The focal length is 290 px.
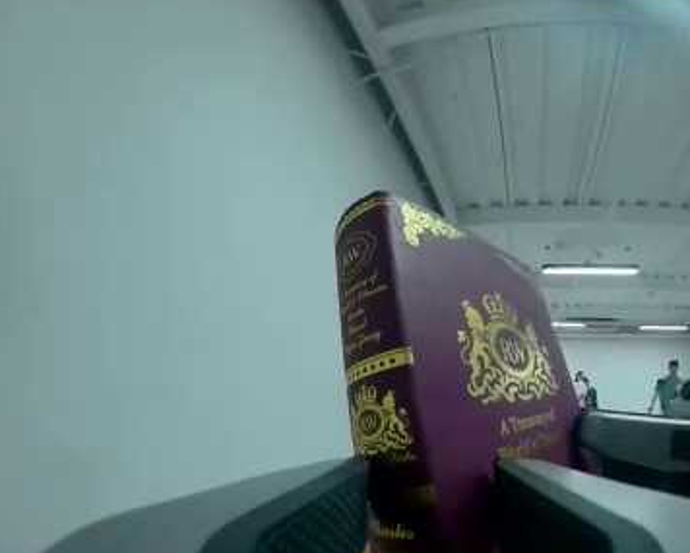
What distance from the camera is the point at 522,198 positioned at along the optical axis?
7.758 feet

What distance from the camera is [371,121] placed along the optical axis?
1.64 metres

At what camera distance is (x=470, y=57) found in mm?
1378

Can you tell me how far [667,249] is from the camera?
2.13 meters

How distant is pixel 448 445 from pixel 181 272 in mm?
820

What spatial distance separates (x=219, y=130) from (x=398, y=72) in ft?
3.65

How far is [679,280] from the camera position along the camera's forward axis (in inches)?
98.57

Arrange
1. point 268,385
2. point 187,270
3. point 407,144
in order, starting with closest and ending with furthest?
point 187,270 < point 268,385 < point 407,144

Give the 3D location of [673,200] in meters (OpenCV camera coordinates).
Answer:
(2.836, -0.847, 1.580)

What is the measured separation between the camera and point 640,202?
1.80 m

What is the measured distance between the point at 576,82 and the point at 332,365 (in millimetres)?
2079

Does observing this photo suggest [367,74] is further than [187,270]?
Yes

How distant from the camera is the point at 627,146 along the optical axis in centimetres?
142.5

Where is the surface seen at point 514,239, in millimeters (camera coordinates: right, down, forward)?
(1887, -475, 2960)

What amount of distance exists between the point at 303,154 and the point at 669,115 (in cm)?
223.0

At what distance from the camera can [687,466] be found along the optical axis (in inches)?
2.64

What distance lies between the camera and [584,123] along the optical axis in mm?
1446

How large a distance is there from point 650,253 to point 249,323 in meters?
4.17

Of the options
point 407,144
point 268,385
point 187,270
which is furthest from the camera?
point 407,144

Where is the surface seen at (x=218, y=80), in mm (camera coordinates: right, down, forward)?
(-401, -580, 824)

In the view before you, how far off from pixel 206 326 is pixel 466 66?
5.934 ft

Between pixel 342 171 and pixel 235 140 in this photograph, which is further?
pixel 342 171

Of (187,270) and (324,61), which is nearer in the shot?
(187,270)
